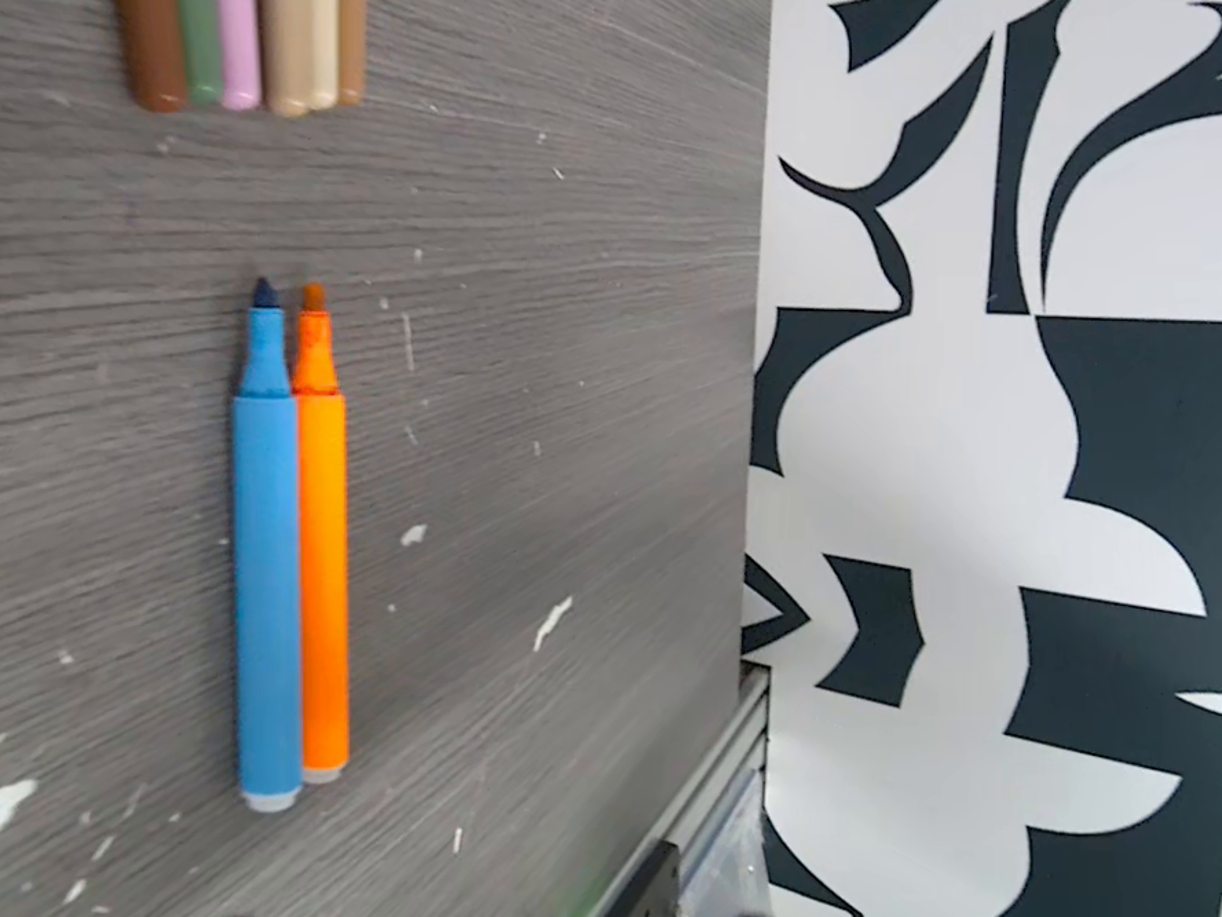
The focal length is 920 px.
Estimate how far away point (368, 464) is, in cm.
27.3
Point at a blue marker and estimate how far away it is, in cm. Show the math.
Position in the image: (264, 413)
Endpoints: (261, 280), (272, 811)
Size in pixels = √((272 - 261)² + (811 - 280)²) = 531 px
True size ≈ 12.3 cm
Depth = focal length × true size / size in pixels = 920 × 12.3 / 531 = 21.3 cm
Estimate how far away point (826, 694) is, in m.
0.69
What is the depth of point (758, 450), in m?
0.69
